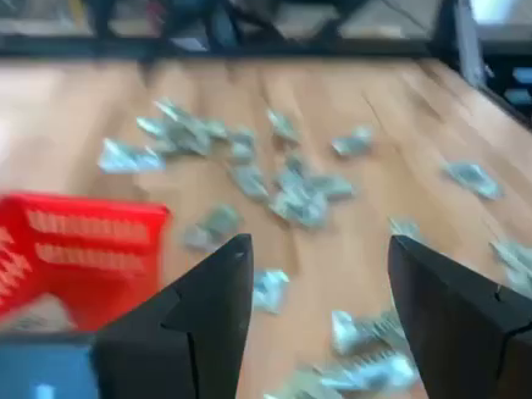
How far is it, along the gripper's heading, from the fingertips to the red basket located at [67, 247]?
1. 8.1 centimeters 2. 13.2 centimeters
2
Looking at the image, is the red basket located at [67, 247] situated on the gripper's left or right?
1. right 2. left
2
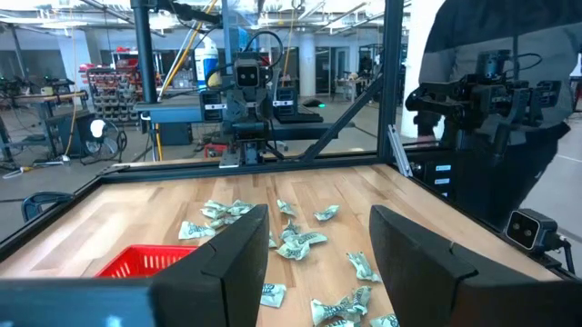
How far is it, along the gripper's heading, from the fingertips to the red basket located at [142, 259]?
1. 10.1 centimeters 2. 17.8 centimeters 3. 31.5 centimeters
2
Looking at the image, is the red basket located at [142, 259] situated on the gripper's left or right?
1. right 2. left
2
